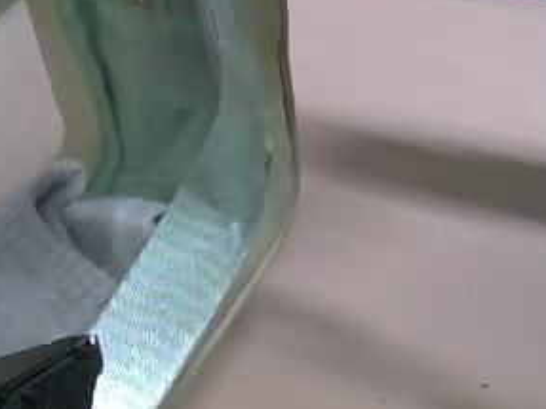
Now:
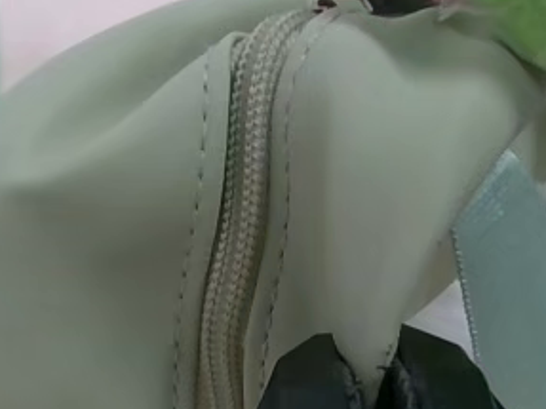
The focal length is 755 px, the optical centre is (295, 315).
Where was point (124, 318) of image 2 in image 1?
out of view
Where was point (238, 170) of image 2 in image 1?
out of view
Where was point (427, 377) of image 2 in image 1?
out of view
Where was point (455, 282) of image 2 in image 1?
out of view
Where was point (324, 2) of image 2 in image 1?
out of view
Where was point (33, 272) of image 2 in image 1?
out of view
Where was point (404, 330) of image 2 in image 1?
out of view
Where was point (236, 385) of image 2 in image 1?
out of view
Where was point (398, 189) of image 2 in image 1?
out of view
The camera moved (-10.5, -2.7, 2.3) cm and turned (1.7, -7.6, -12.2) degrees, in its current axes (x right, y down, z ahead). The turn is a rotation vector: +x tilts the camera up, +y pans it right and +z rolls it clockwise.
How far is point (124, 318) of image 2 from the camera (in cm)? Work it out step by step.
In image 1: out of view, so can't triangulate
Depth by eye ≈ 11.5 cm
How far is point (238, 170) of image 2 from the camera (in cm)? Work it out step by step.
In image 1: out of view, so can't triangulate
Depth by eye ≈ 10.4 cm
